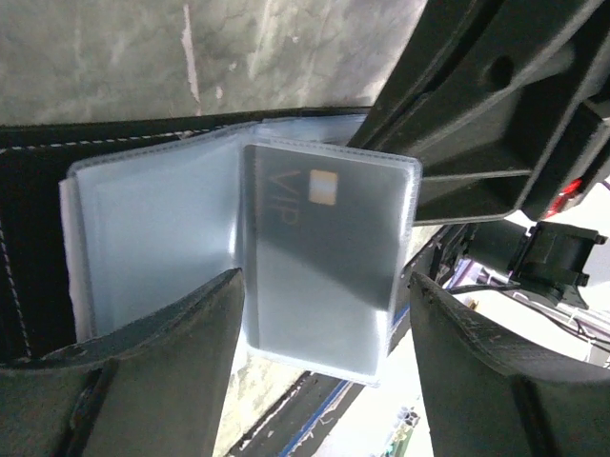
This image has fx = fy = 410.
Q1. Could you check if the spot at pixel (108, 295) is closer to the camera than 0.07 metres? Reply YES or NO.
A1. NO

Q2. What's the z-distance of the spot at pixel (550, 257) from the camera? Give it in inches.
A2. Maybe 16.2 inches.

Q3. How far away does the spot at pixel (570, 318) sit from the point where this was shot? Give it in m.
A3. About 0.726 metres from the camera.

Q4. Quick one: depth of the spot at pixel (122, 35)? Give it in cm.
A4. Depth: 9.9 centimetres.

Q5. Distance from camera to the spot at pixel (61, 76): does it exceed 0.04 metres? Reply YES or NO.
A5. YES

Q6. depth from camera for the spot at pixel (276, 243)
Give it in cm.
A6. Close to 14.4 centimetres.

